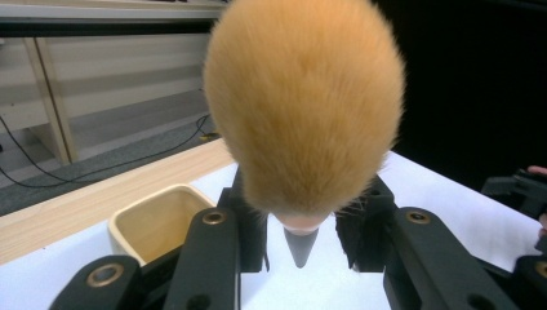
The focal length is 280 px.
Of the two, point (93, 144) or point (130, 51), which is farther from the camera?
point (93, 144)

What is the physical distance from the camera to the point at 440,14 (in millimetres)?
827

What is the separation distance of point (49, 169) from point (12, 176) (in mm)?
130

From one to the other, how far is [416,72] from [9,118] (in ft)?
4.984

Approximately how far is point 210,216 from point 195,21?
1.212 meters

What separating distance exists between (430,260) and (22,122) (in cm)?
149.7

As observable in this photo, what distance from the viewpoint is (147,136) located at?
1.658 meters

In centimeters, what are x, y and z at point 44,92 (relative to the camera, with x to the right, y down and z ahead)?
(-93.6, -25.6, 113.2)

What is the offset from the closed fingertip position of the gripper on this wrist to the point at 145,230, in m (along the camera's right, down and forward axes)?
(-0.128, 0.062, 0.142)

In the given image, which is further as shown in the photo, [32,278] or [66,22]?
[66,22]

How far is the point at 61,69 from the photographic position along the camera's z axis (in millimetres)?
1141

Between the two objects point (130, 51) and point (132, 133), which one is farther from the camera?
point (132, 133)

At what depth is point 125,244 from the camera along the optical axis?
0.206m

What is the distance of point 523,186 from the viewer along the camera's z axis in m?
0.369

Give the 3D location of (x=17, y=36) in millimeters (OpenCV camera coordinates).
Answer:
(-658, -303, 715)

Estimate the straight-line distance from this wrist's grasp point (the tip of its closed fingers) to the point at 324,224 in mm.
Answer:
317

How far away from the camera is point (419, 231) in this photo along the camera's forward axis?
6.6 centimetres

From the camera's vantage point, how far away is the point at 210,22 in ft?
3.887

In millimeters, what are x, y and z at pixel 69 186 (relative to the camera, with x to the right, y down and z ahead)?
(-907, 139, 1229)

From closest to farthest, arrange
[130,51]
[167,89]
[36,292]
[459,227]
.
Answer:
[36,292]
[459,227]
[130,51]
[167,89]

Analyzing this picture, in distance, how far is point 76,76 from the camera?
1.200 metres

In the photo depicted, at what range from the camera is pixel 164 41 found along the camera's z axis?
144.9cm

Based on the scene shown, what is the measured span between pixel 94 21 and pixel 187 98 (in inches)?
51.49

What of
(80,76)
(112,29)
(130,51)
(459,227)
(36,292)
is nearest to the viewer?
(36,292)

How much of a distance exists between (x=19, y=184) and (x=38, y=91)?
41.6 cm

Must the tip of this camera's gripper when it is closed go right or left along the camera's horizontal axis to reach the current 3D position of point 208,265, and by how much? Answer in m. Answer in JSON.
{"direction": "left", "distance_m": 0.023}

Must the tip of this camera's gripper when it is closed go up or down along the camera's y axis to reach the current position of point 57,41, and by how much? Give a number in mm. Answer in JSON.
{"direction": "up", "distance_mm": 451}
